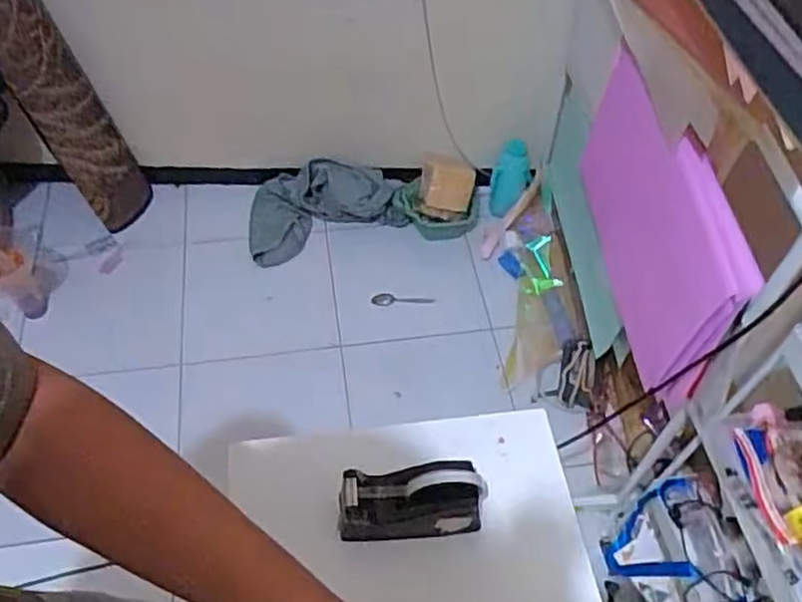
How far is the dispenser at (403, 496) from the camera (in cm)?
73.5
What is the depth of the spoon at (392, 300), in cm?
176.5
